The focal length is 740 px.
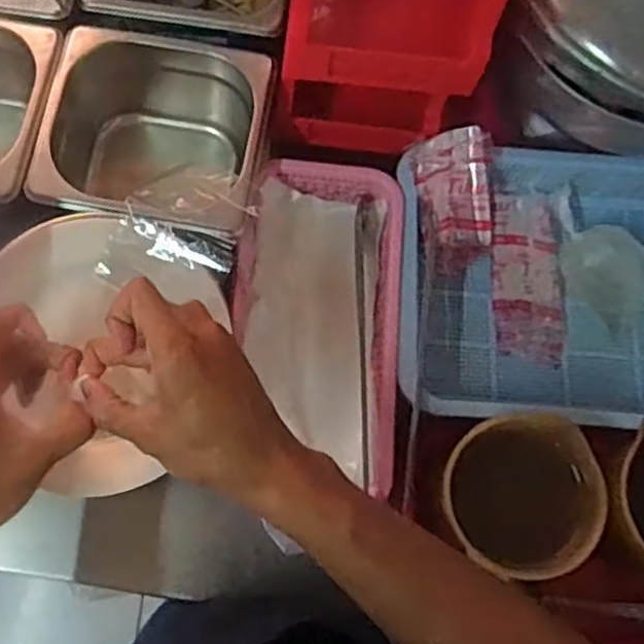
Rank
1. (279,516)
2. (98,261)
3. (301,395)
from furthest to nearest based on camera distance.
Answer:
1. (301,395)
2. (98,261)
3. (279,516)

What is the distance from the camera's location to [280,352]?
57.5 centimetres

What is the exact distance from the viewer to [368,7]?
2.015 feet

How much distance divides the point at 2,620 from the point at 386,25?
119.1 cm

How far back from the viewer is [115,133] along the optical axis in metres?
0.650

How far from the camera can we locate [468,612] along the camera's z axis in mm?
404

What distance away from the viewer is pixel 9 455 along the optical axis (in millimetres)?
385

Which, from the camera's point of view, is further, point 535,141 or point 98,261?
point 535,141

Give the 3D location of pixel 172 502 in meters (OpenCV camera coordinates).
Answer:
(-0.121, 0.144, 0.577)

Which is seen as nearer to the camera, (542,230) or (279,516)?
(279,516)

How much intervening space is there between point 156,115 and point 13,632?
1.032 meters

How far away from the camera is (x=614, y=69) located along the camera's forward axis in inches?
20.37

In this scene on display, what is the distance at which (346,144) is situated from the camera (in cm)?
63.0

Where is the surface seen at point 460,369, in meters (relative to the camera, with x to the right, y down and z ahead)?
(0.110, 0.039, 0.643)

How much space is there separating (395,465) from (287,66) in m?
0.299

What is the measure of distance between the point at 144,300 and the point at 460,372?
0.325m

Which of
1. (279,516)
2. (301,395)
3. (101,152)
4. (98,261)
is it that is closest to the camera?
(279,516)

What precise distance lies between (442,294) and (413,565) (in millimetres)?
294

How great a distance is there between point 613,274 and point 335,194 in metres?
0.230

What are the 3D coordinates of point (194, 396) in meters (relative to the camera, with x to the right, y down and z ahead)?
(-0.070, 0.040, 0.393)

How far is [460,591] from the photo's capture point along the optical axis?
1.339 ft

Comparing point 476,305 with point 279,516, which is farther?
point 476,305

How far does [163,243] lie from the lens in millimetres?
530
